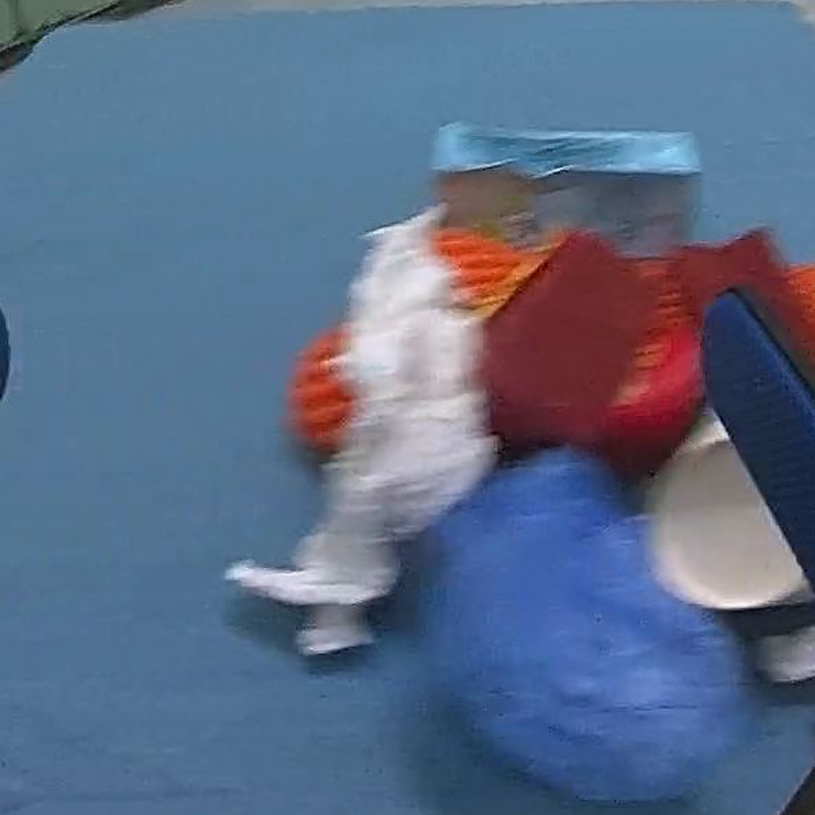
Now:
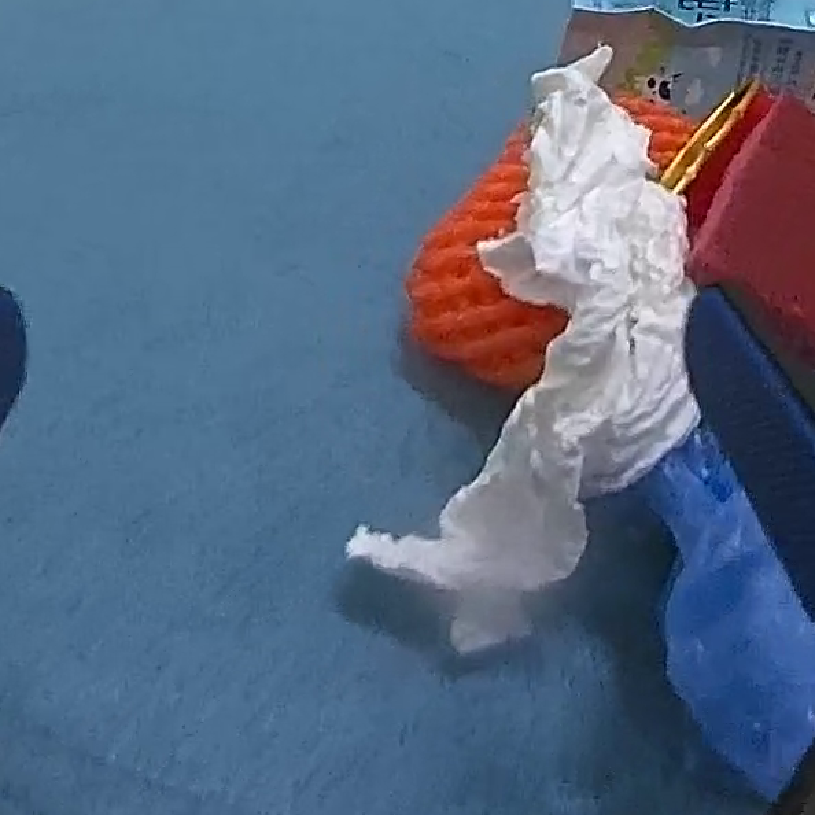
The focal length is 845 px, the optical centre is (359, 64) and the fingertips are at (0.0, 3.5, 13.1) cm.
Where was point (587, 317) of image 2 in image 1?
[372, 408]
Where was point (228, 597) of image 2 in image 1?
[141, 613]
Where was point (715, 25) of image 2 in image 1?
[562, 173]
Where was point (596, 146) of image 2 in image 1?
[406, 285]
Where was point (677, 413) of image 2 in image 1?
[455, 476]
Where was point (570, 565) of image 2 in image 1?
[387, 588]
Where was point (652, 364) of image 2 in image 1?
[431, 439]
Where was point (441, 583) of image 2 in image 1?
[292, 601]
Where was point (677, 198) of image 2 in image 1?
[474, 321]
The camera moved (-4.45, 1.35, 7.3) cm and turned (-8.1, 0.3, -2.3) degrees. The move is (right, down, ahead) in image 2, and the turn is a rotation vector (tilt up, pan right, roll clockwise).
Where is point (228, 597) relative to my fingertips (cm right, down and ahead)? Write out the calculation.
Same point in image 1: (141, 613)
Lens distortion: too large to triangulate
Depth ≈ 16.8 cm
Right of the camera ≈ -3.1 cm
Down from the camera ≈ 12.5 cm
Offset = (right, down, depth) − fingertips = (-3.1, 12.5, 16.8) − (0.0, 3.5, 13.1) = (-3.1, 9.0, 3.7) cm
Between the fingers? no
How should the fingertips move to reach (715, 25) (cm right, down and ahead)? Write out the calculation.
Same point in image 1: (562, 173)
Lens distortion: too large to triangulate
Depth ≈ 28.6 cm
Right of the camera ≈ 12.9 cm
Down from the camera ≈ -1.4 cm
Offset = (right, down, depth) − fingertips = (12.9, -1.4, 28.6) − (0.0, 3.5, 13.1) = (12.9, -4.9, 15.5) cm
Between the fingers? no
